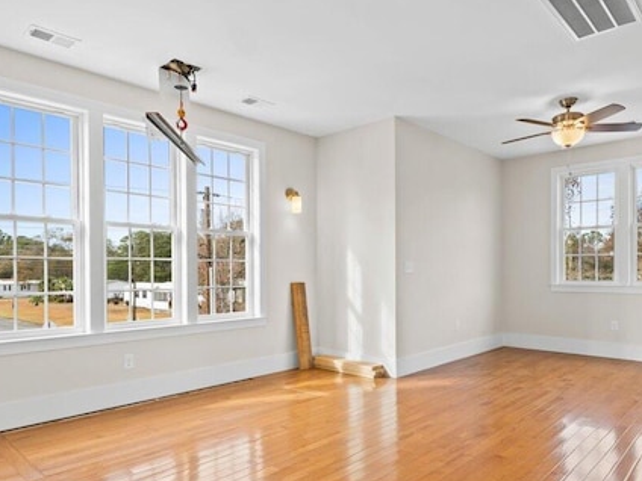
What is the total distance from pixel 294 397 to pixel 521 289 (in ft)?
14.0

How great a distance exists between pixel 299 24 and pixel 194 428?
3.08 m

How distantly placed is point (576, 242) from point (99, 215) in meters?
6.07

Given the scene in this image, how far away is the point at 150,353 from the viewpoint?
4.58 metres

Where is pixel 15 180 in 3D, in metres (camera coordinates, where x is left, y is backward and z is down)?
(2.45, -4.01, -0.47)

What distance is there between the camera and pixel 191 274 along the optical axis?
4970 mm

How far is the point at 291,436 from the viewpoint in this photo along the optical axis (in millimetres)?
3437

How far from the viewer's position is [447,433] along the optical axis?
3420 mm

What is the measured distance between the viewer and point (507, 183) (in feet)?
24.1

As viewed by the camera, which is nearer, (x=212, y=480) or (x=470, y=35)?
(x=212, y=480)

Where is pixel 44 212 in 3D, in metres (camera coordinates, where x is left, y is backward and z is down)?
(2.30, -4.14, -0.22)

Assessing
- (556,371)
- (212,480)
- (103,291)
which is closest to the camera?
(212,480)

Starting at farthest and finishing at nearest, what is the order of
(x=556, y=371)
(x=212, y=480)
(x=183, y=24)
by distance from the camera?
(x=556, y=371) > (x=183, y=24) > (x=212, y=480)

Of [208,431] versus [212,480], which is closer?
[212,480]

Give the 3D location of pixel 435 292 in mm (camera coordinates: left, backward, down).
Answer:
(-1458, -5951, 670)

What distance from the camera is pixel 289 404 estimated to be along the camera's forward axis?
14.0 feet

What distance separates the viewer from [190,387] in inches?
189

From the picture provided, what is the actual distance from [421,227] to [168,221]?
2894 millimetres

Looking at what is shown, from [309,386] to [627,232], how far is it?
4639mm

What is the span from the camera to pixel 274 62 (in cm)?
406

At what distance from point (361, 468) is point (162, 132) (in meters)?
2.76

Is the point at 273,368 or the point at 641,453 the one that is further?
the point at 273,368

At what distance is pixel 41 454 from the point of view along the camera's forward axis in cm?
320
